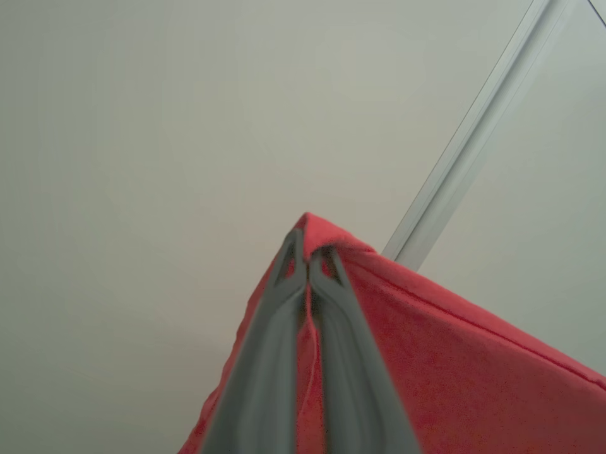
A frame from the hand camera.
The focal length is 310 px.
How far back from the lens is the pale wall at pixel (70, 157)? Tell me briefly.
Measured from the camera, the pale wall at pixel (70, 157) is 0.302 m away.
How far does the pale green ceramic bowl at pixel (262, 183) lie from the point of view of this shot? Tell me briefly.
I don't see a pale green ceramic bowl.
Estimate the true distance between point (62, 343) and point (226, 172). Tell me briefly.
In the real scene, point (62, 343) and point (226, 172) are separated by 0.252 m, point to point.
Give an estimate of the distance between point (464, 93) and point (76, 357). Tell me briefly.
The vector from point (464, 93) to point (76, 357) has a length of 0.583 m.
